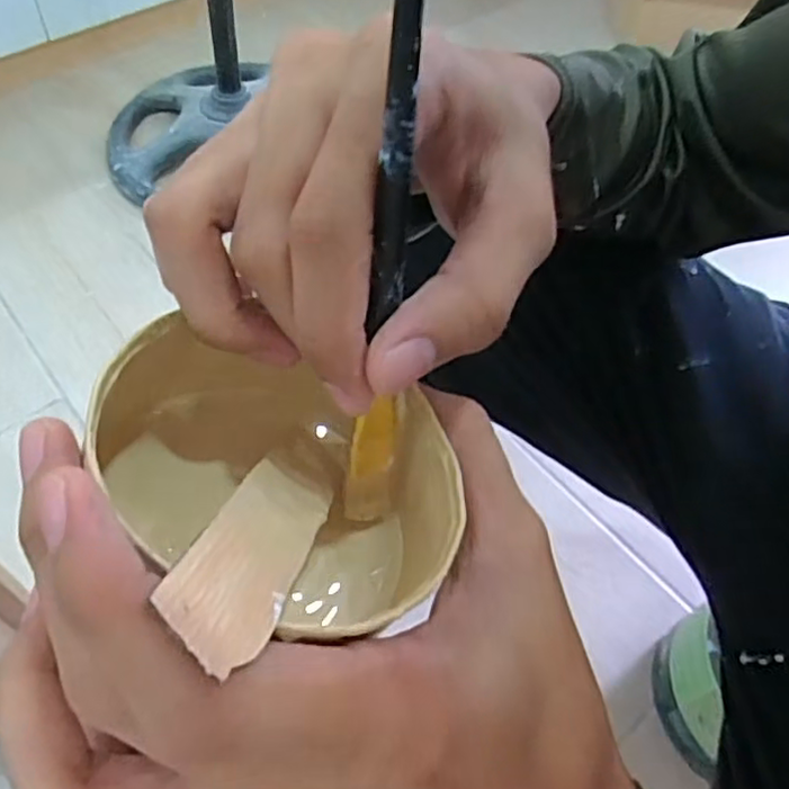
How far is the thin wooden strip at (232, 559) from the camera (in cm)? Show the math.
Opposite edges: (330, 462), (183, 645)
Physical size: about 4.6 cm
Size in pixels = sqrt((330 - 183)^2 + (645 - 462)^2) = 235 px
Focal length: about 710 px
Distance = focal length * physical size / size in pixels = 710 * 4.6 / 235 = 13.9 cm
